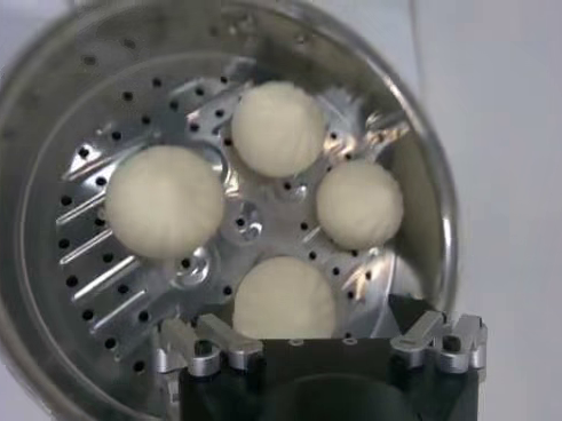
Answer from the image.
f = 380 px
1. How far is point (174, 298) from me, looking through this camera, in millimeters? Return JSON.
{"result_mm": 263}
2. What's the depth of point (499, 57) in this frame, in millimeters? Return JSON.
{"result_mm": 482}
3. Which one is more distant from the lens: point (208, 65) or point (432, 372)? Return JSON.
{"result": "point (208, 65)"}
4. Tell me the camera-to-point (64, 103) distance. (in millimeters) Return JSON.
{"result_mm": 255}
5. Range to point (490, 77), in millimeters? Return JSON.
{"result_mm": 492}
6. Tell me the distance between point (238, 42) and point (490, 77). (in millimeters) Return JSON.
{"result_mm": 369}
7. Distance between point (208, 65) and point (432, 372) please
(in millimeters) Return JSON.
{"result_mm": 275}
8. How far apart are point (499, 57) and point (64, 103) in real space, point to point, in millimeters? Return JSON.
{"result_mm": 503}
